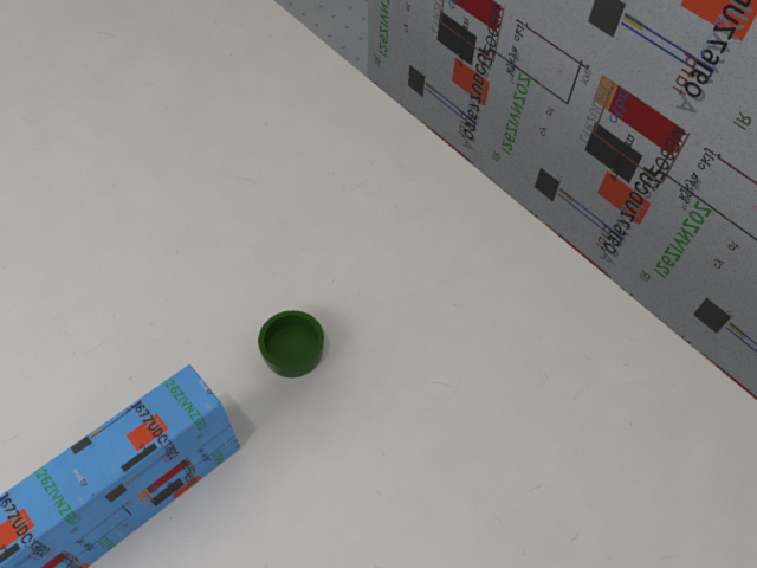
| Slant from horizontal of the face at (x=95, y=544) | 90° |
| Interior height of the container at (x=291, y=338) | 1.4 cm |
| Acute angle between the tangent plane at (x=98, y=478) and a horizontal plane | 0° |
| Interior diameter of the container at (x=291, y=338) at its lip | 3.7 cm |
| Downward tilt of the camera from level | 57° |
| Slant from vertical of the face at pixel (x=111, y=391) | 90° |
